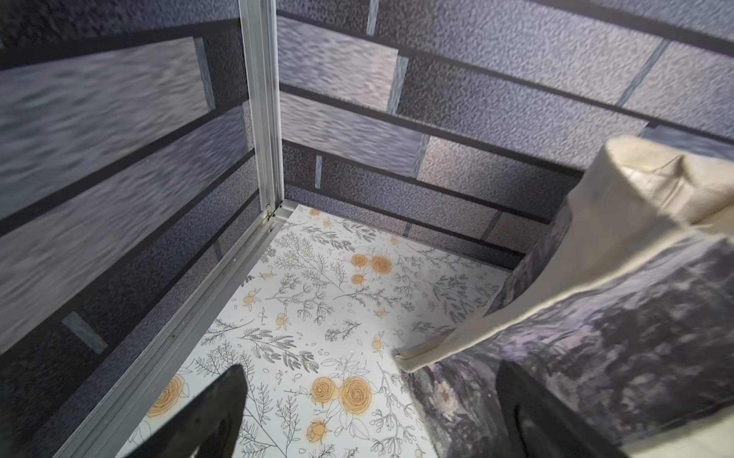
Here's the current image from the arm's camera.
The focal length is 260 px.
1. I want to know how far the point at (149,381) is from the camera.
approx. 303mm
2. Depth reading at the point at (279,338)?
approx. 351mm
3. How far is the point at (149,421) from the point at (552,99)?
approx. 608mm
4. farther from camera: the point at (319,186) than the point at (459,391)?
yes
